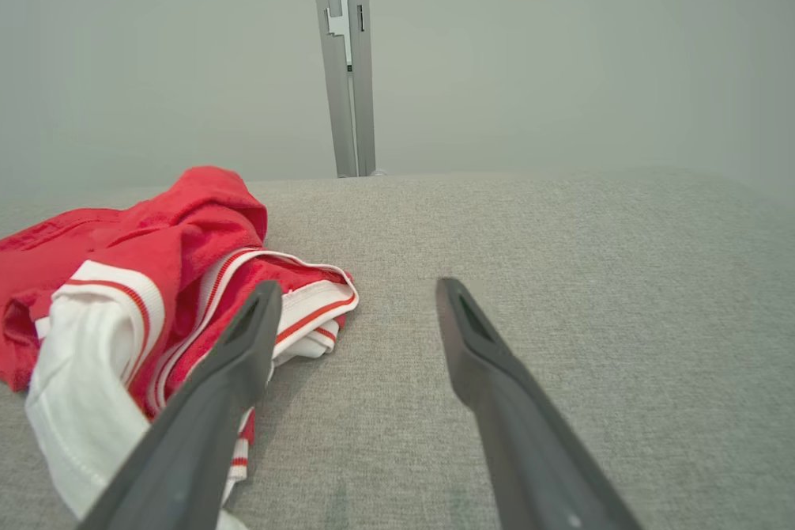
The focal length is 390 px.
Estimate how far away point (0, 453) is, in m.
0.184
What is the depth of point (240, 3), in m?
0.584
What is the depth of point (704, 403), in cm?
17.6
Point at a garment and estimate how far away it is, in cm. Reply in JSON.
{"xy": [139, 277], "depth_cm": 15.5}
